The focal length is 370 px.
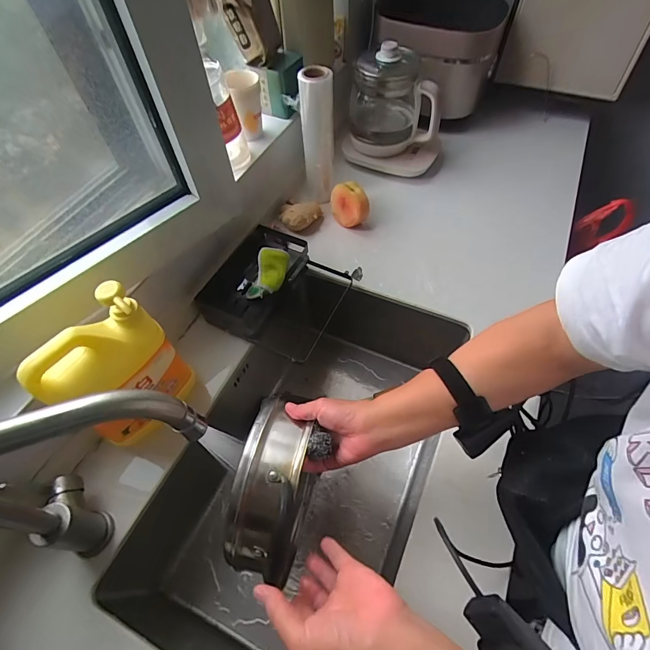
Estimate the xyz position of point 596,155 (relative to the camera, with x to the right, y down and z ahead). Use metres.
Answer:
(0.744, -0.466, 1.029)

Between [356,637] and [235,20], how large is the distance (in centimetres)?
88.8

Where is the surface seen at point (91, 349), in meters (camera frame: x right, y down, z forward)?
(-0.266, 0.028, 0.426)

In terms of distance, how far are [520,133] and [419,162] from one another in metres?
0.351

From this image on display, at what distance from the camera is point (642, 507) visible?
0.245 m

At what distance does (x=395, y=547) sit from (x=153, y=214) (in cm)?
64.8

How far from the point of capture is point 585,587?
0.296m

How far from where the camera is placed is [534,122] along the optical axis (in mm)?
1012

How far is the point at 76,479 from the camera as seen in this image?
49.7cm

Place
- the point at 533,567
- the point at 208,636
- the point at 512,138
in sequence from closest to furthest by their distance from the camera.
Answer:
the point at 533,567, the point at 208,636, the point at 512,138

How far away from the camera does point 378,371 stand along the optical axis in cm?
85.0

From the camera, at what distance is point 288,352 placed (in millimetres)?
919

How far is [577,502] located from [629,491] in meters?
0.157

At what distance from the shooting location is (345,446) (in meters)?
0.435

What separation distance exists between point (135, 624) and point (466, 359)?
20.69 inches

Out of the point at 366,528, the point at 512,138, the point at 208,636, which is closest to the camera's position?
the point at 208,636

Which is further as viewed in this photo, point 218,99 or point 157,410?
point 218,99

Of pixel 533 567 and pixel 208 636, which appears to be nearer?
pixel 533 567

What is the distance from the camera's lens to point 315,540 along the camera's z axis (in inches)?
26.40

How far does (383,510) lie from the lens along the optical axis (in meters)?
0.698

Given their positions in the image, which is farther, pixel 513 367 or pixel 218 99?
pixel 218 99

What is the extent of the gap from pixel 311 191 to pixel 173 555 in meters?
0.768

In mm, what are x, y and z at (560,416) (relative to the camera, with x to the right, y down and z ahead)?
(273, 106, 434)
